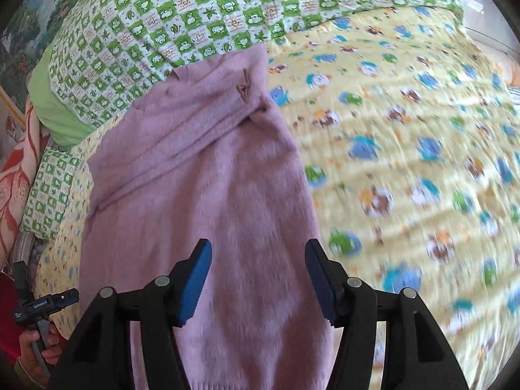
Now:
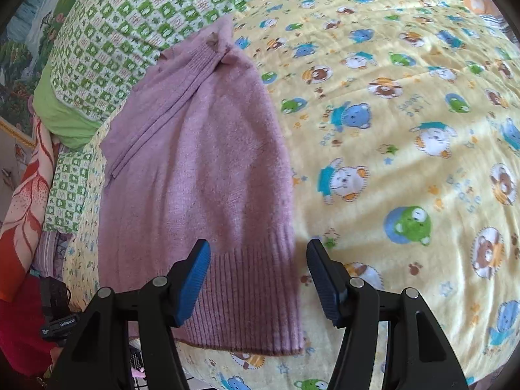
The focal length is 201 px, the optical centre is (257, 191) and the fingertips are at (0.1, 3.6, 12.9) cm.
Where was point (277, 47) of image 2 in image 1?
[327, 126]
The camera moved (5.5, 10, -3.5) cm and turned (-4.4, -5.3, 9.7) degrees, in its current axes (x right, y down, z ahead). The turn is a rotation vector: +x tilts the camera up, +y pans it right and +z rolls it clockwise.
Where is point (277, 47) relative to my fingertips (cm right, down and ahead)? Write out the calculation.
Match in image 1: (327, 126)
Lens distortion: large, but it has little effect on this depth
Corrected for the turn = (327, 126) rotated by (4.4, 5.3, -9.7) degrees = (337, 92)
Disparity in x = 337 − 277 = 60 px
Pixels from centre = 337 − 257 = 80 px
Depth = (focal length × move right − pixels from centre × move ahead) ÷ disparity = (201 × 5.5 − 80 × (-3.5)) ÷ 60 = (1105.5 − (-280)) ÷ 60 = 1385.5 ÷ 60 = 23.1 cm
Right of the camera ≈ 2.9 cm
Down from the camera ≈ -20.2 cm
From the fingertips = (right, down, depth) − fingertips = (2.9, -20.2, 23.1) − (0.1, 3.6, 12.9) = (2.8, -23.8, 10.2) cm
Would the fingertips close on that exact spot? no
